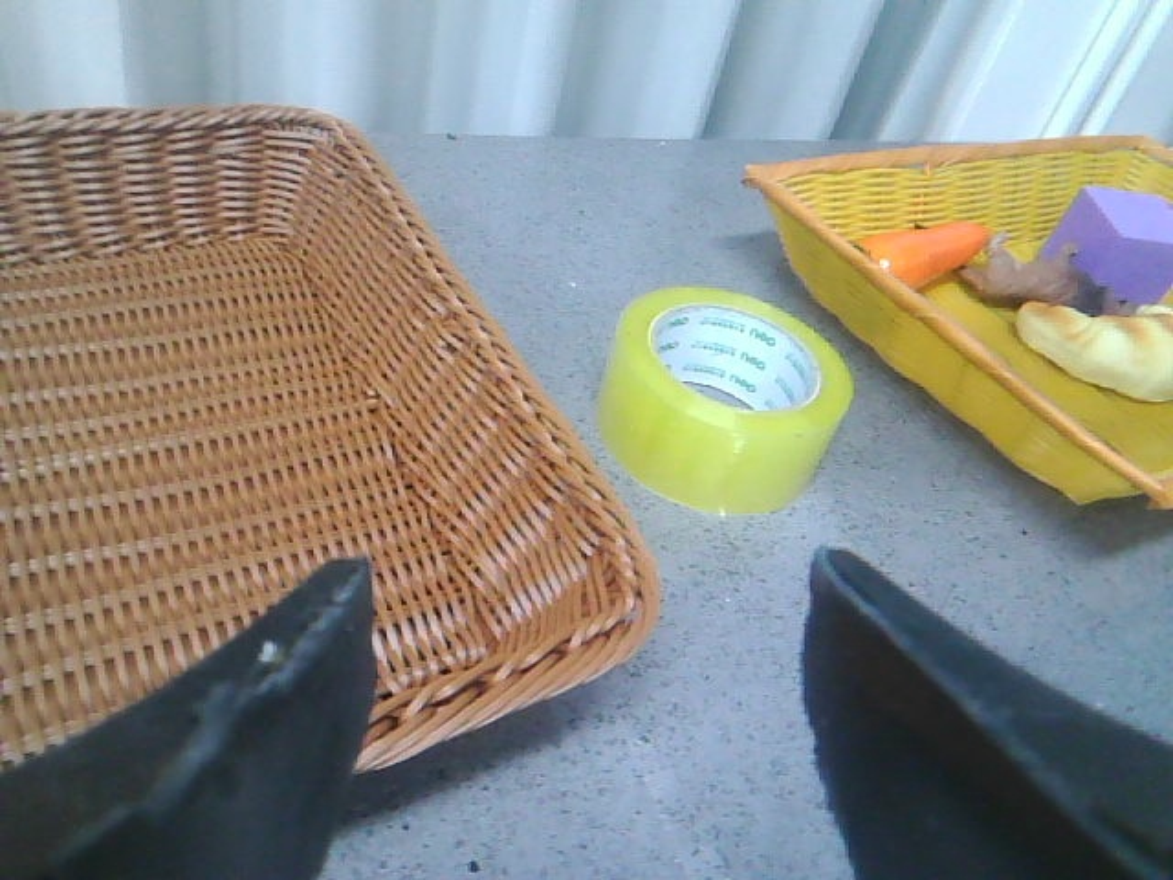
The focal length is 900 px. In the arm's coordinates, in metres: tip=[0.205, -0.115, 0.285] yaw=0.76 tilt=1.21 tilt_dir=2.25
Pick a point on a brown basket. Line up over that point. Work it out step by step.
Brown basket: at (263, 385)
Spot straight below the gripper: below the picture
Error right in the picture ≈ -0.093 m
Error up in the picture ≈ 0.215 m
Picture right, in the arm's axes = (cos(yaw), sin(yaw)) = (cos(0.76), sin(0.76)) = (0.725, 0.689)
Picture up, in the arm's axes = (-sin(yaw), cos(yaw)) = (-0.689, 0.725)
Move = error right × picture right + error up × picture up = -0.093 × (0.725, 0.689) + 0.215 × (-0.689, 0.725) = (-0.216, 0.092) m
New position = tip + move = (0.205, -0.115) + (-0.216, 0.092) = (-0.011, -0.023) m
Distance to move = √((-0.216)² + 0.092²) = 0.235 m
Lined up to begin with (within 0.02 m)? 0.235 ≥ 0.02, so no
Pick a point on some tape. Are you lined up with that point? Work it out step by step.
Tape: at (706, 374)
Spot straight below the gripper: below the picture
Error right in the picture ≈ 0.108 m
Error up in the picture ≈ 0.291 m
Picture right, in the arm's axes = (cos(yaw), sin(yaw)) = (cos(0.76), sin(0.76)) = (0.725, 0.689)
Picture up, in the arm's axes = (-sin(yaw), cos(yaw)) = (-0.689, 0.725)
Move = error right × picture right + error up × picture up = 0.108 × (0.725, 0.689) + 0.291 × (-0.689, 0.725) = (-0.122, 0.285) m
New position = tip + move = (0.205, -0.115) + (-0.122, 0.285) = (0.083, 0.170) m
Distance to move = √((-0.122)² + 0.285²) = 0.310 m
Lined up (within 0.02 m)? 0.310 ≥ 0.02, so no
